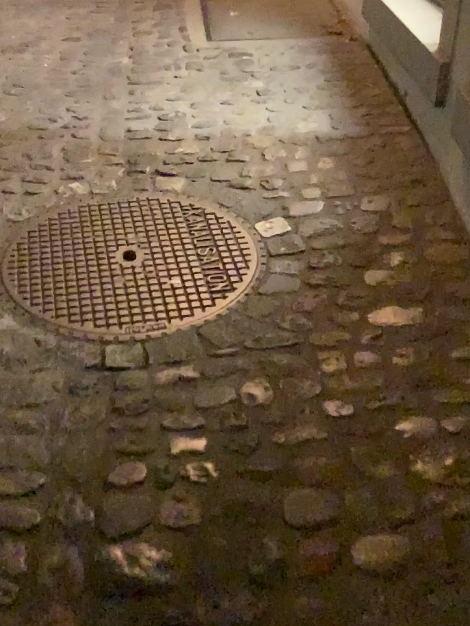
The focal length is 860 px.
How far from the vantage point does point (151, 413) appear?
5.85ft

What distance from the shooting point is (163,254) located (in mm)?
2290

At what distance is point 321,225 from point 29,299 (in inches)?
32.5

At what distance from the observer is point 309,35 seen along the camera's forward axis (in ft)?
12.2

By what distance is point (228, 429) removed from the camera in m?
1.74

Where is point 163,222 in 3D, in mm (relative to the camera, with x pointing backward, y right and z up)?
(-2433, -203, 260)

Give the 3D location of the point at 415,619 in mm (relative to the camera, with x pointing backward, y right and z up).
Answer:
(-1369, 276, -471)

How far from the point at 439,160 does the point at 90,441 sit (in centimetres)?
146

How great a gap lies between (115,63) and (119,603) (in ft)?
8.40

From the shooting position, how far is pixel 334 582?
143 centimetres

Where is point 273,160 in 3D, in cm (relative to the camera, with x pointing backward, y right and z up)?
(-272, 12, 48)

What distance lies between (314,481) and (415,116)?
160 centimetres

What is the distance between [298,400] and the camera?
180 centimetres

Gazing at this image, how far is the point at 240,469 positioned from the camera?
164 centimetres

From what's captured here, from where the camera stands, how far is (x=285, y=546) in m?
1.49

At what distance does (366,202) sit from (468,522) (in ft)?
3.85

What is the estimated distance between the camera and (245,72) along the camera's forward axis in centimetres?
337
